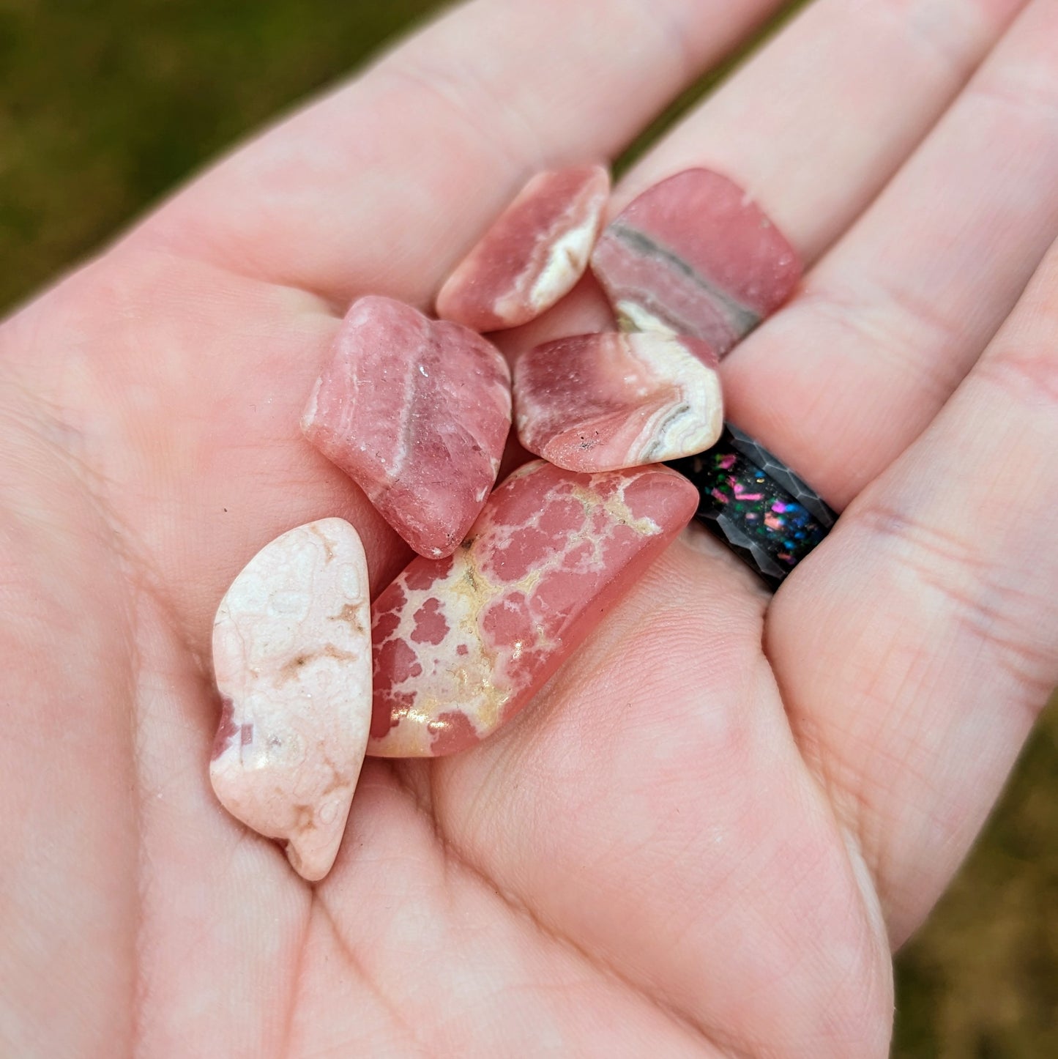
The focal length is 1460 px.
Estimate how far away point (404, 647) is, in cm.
12.1
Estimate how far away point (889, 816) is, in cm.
11.5
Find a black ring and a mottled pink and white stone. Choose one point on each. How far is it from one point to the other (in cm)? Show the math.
Black ring: at (755, 504), depth ≈ 12.9 cm
Mottled pink and white stone: at (296, 690), depth ≈ 11.6 cm
Offset in the image plane ≈ 4.1 cm
Depth offset = 12.9 - 11.6 = 1.3 cm
Straight-line distance = √(offset in the image plane² + depth offset²) = √(4.1² + 1.3²) = 4.3 cm
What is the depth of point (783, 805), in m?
0.11
